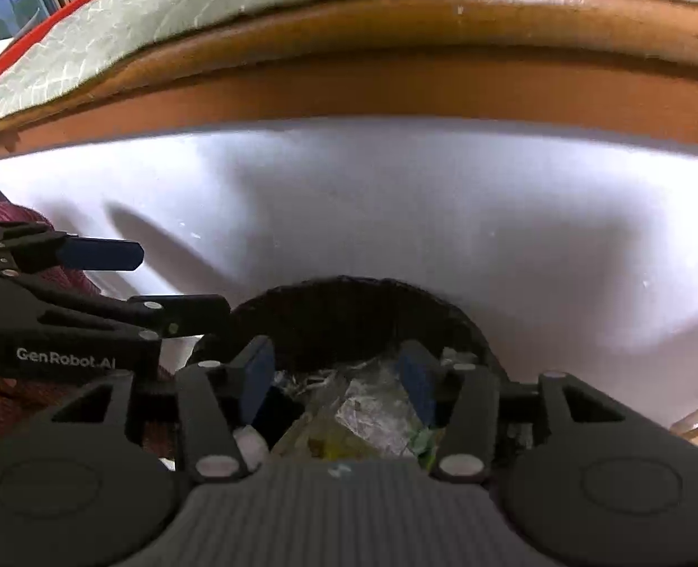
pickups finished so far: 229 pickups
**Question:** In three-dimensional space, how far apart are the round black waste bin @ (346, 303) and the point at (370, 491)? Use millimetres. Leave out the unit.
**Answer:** 340

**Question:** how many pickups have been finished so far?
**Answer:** 229 pickups

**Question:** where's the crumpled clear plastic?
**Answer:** inside the black bin

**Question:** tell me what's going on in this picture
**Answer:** a black gripper is held over a dark round bin with crumpled plastic in it, while another gripper labelled genrobot.ai pokes in from the left.

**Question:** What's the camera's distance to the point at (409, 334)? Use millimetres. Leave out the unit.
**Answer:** 379

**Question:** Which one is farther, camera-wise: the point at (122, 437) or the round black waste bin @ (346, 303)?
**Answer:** round black waste bin @ (346, 303)

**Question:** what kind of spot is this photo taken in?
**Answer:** it's indoors, by a pale wall below a wooden edge with a cloth on top.

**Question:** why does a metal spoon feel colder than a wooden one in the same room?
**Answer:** metal conducts heat away from your hand faster than wood does.

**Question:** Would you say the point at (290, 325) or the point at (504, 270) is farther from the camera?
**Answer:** point at (290, 325)

